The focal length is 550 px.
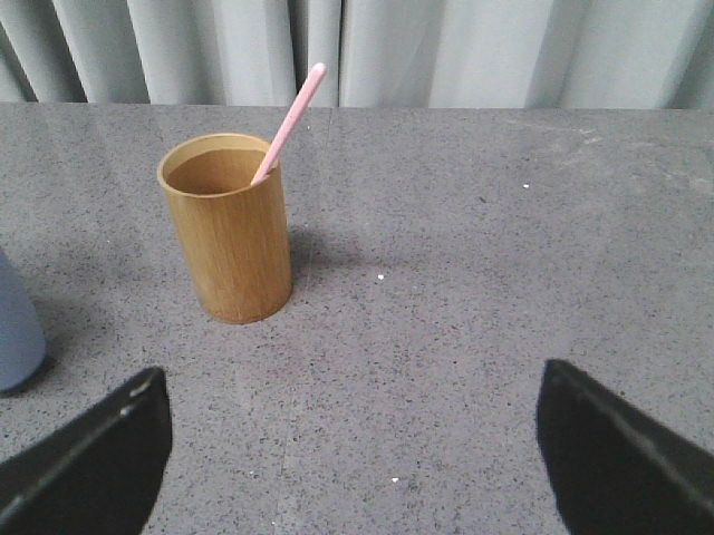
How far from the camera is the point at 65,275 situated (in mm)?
482

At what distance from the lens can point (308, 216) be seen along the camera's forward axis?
0.54m

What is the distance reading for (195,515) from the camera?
0.33 meters

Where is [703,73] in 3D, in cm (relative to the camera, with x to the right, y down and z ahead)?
(43.8, -22.7, 69.3)

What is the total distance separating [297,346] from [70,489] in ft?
1.14

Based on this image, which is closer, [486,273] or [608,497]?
[608,497]

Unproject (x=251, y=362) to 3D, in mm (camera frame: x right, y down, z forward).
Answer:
(-76, 81, 412)

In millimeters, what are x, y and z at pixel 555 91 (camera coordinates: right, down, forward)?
(256, -206, 702)

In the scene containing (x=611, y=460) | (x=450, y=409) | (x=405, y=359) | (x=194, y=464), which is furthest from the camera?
(x=405, y=359)

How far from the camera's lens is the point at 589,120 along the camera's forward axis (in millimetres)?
674

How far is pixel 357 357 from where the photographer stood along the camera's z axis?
416mm

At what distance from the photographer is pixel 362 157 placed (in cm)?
61.8

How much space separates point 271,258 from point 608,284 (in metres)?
0.29

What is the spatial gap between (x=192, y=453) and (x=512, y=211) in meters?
0.36

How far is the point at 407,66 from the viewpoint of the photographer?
0.69 metres

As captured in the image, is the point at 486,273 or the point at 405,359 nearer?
the point at 405,359

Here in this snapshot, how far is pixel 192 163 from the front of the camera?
15.78 inches

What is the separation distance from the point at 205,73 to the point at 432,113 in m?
0.30

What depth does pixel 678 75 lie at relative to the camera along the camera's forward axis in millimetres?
673

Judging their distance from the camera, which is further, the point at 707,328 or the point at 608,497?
the point at 707,328

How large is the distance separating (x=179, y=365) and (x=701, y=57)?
69.7 cm

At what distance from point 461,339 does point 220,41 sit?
0.48 metres

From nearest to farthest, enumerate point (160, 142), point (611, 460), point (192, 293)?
1. point (611, 460)
2. point (192, 293)
3. point (160, 142)
